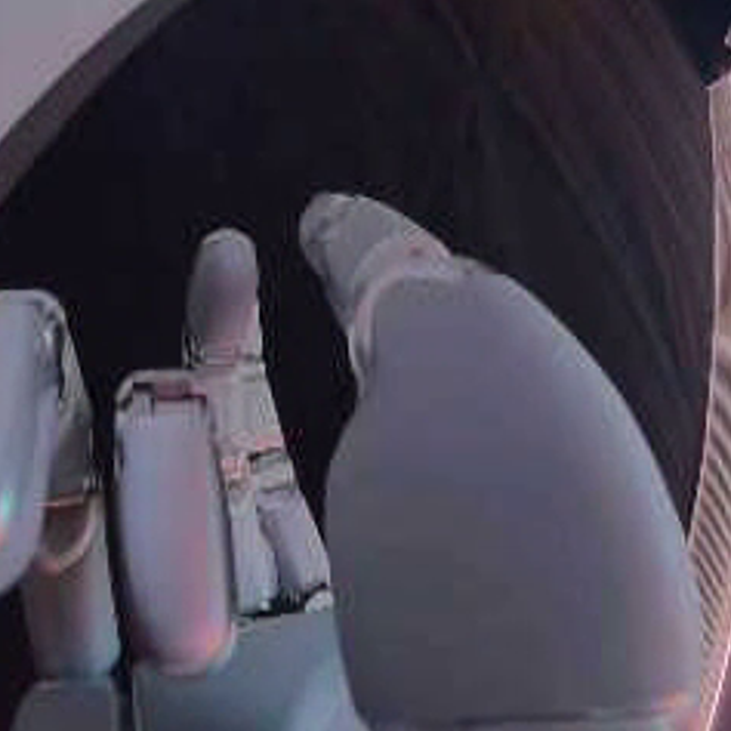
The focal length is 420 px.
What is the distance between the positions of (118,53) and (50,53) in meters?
0.078

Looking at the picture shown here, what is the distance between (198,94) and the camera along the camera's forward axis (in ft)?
0.913

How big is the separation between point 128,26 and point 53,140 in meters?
0.080

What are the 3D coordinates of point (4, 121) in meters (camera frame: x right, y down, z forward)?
(-0.195, -0.107, 0.155)

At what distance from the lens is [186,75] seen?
0.887 ft

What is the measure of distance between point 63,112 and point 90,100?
26 mm

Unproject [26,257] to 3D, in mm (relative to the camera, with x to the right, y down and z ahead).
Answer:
(-221, -57, 210)

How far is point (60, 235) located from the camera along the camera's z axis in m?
0.224

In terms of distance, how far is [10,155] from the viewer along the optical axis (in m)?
0.178

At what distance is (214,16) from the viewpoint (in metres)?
0.279

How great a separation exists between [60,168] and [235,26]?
173 mm

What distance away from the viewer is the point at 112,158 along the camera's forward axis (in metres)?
0.243

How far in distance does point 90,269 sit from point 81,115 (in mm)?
89

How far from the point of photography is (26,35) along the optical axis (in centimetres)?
13.1

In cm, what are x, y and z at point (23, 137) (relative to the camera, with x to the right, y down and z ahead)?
(-20.4, -11.1, 18.0)

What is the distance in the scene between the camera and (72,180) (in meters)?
0.226

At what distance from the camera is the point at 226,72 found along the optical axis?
29.1 centimetres

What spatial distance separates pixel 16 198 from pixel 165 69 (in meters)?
0.134
